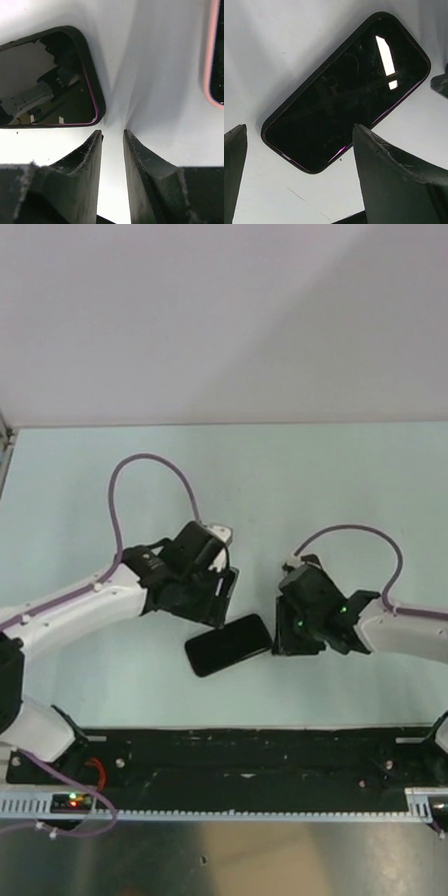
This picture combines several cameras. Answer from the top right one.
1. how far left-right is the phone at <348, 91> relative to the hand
1.6 inches right
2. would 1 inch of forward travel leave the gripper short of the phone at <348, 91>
yes
